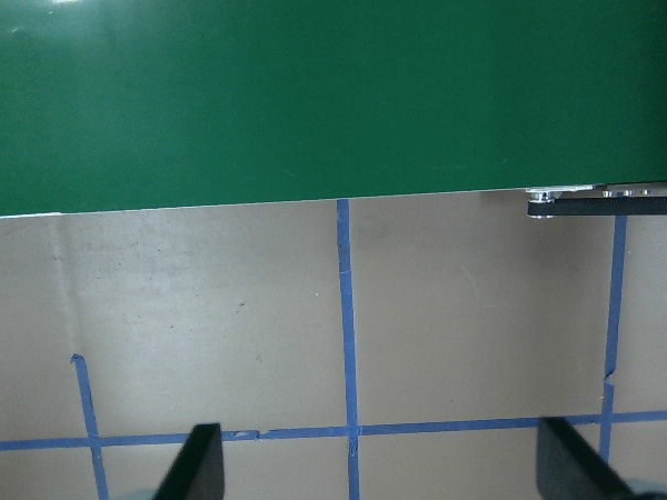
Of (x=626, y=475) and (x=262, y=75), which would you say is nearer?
(x=262, y=75)

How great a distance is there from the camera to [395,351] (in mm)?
467

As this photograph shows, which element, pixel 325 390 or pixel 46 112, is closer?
pixel 46 112

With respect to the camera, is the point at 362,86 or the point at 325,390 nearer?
the point at 362,86

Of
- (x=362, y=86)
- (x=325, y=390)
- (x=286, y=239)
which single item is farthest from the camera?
(x=325, y=390)

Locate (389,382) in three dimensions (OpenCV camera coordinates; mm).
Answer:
(51, 122, 474)

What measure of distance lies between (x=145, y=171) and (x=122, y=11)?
10.6cm

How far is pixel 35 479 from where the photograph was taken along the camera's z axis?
502mm

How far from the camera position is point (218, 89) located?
0.353 m

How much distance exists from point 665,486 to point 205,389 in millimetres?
449

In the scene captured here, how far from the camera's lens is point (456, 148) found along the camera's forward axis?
0.356m

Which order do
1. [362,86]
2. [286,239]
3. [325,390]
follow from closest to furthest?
[362,86] < [286,239] < [325,390]

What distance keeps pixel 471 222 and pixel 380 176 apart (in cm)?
11.9

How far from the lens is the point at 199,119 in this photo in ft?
1.172

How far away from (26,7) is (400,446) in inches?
18.19

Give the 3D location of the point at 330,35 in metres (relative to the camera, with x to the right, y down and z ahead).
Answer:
(-0.002, -0.143, 0.343)

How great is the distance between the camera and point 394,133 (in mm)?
355

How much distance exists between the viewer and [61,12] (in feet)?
1.126

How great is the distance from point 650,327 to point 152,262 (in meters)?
0.444

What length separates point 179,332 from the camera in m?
0.466

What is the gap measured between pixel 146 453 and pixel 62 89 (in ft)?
1.097

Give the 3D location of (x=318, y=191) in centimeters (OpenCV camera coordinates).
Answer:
(-1.1, -4.1, 36.4)

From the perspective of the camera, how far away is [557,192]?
39.0 cm
